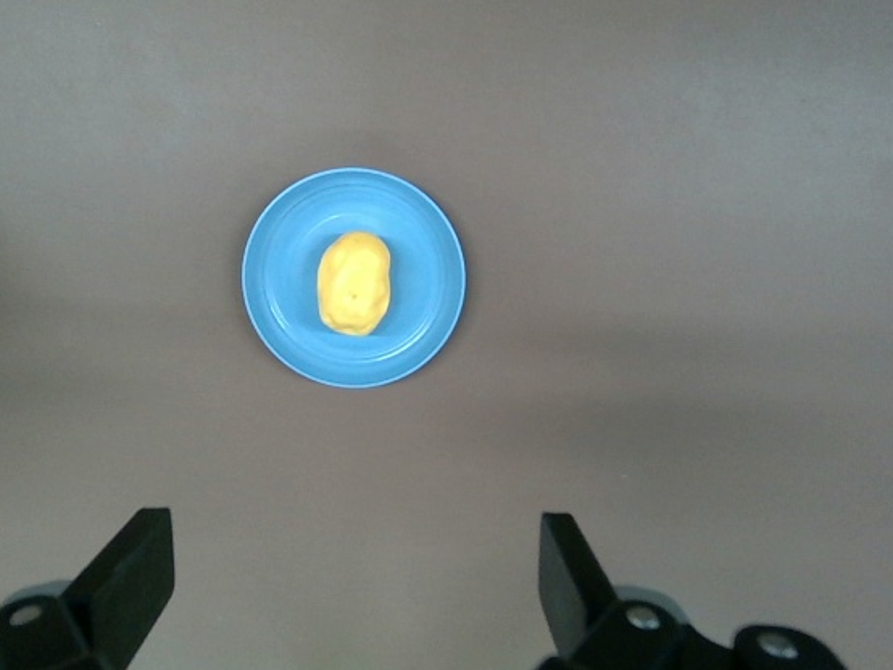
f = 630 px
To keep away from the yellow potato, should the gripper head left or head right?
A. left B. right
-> B.
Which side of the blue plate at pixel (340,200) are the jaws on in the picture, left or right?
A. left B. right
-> B.
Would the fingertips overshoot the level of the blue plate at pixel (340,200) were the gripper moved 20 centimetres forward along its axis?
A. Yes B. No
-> B.
